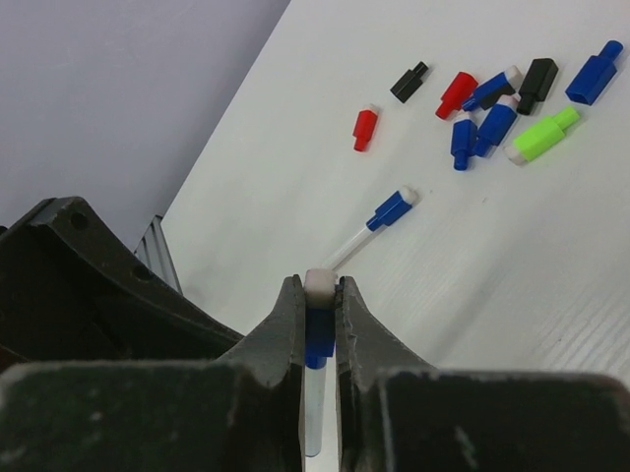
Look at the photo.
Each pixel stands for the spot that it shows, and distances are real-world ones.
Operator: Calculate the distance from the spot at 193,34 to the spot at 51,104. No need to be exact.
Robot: I get 0.22 meters.
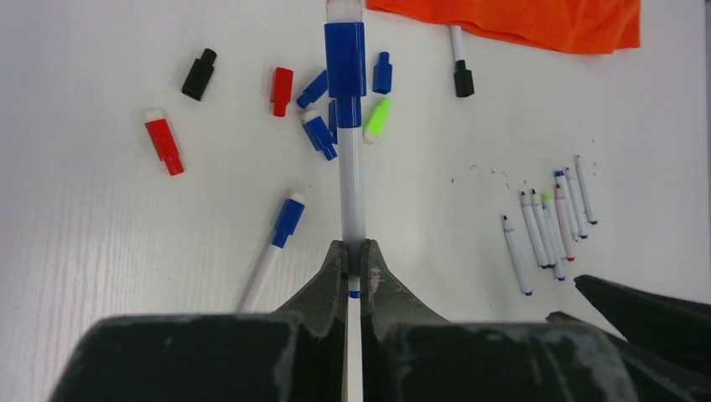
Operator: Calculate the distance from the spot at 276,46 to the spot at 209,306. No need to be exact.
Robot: I get 0.19 meters.
